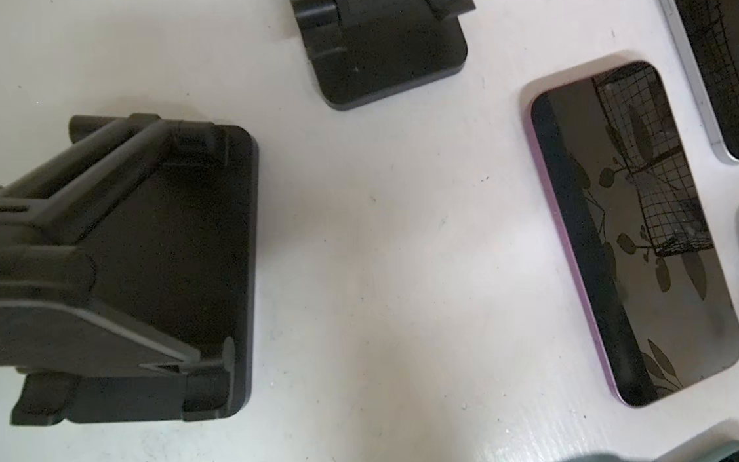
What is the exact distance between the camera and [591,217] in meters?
0.191

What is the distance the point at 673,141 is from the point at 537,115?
0.069 meters

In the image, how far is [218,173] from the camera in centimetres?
20.2

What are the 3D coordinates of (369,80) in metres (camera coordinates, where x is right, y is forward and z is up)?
(0.002, 0.202, 0.063)

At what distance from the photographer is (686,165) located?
0.622 feet

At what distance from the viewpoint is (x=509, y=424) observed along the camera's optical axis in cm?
19.2

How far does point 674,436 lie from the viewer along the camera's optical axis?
0.187 meters

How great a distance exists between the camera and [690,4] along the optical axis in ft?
0.649

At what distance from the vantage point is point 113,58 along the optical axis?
216 mm

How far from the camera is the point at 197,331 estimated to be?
196 millimetres

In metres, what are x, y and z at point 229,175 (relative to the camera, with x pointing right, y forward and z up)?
(-0.057, 0.202, 0.022)

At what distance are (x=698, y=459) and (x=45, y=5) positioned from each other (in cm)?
35.1

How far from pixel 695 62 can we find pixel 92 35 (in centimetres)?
28.0

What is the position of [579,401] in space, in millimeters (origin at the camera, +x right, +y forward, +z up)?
(100, 191, -76)

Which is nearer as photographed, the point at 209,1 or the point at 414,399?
the point at 414,399

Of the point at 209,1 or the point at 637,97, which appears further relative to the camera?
the point at 209,1

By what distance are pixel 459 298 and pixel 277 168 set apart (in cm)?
9.9

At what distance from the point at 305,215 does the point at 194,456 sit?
0.106m

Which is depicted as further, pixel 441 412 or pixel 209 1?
pixel 209 1

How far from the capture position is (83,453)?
0.660ft

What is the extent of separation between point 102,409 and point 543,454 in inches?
7.32
